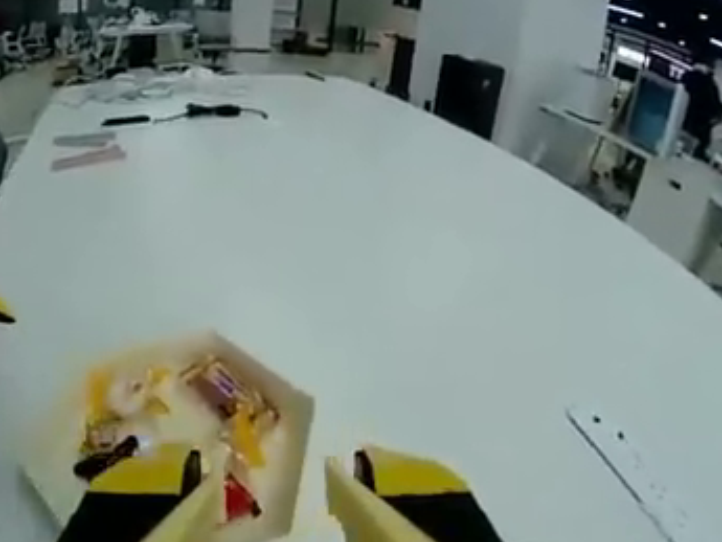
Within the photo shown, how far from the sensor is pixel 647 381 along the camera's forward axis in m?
0.448

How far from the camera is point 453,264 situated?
58.8 centimetres

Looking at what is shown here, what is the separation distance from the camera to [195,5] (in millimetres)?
5266

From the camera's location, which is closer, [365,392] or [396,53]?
[365,392]

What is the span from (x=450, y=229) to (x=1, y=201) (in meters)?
0.727

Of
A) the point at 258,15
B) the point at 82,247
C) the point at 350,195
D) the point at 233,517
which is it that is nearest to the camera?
the point at 233,517

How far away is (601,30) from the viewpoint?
8.652 feet

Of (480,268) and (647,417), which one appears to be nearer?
(647,417)

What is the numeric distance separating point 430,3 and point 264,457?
3.427m

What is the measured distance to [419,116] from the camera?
1.333m

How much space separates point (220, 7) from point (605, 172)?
5.617 meters

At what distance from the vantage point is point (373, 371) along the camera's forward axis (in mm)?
402

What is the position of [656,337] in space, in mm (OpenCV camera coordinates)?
(431, 96, 528)

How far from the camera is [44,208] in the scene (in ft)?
1.755

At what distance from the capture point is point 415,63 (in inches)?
124.92

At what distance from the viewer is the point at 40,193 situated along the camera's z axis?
56.9cm

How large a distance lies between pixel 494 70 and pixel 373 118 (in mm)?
1708

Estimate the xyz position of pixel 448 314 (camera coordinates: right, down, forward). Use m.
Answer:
(0.101, 0.050, 0.495)

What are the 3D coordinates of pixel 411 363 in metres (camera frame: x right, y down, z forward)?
(0.050, 0.088, 0.420)

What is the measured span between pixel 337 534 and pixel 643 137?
2401 mm

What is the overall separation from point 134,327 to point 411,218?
445mm

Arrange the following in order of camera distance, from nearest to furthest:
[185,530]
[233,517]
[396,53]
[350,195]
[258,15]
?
[185,530], [233,517], [350,195], [396,53], [258,15]

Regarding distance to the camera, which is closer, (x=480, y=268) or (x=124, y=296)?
(x=124, y=296)
